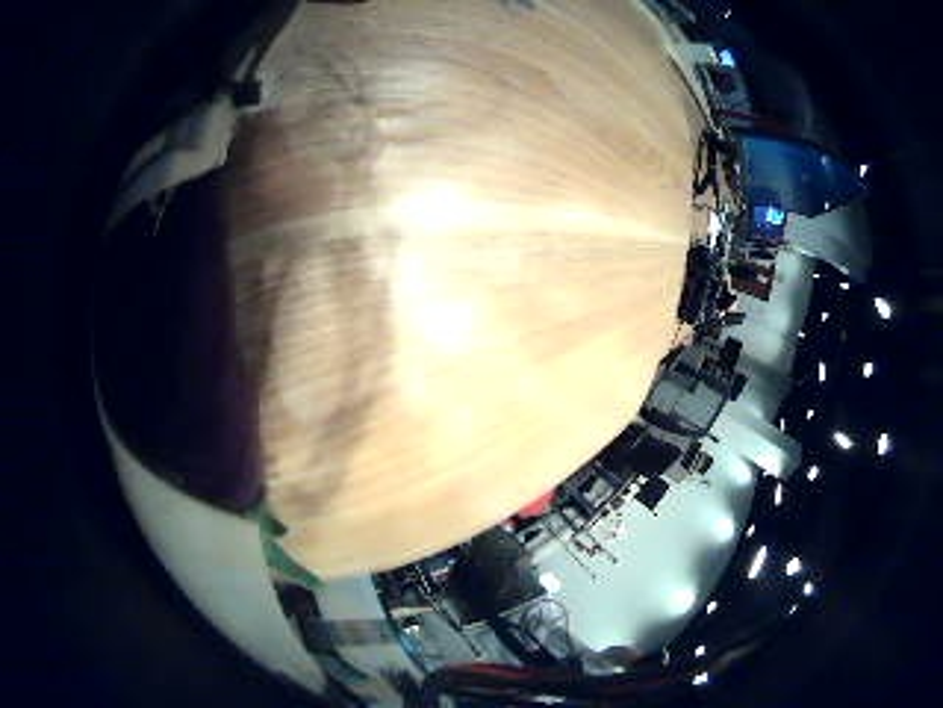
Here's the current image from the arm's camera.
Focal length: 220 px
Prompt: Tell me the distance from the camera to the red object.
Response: ~1.140 m.

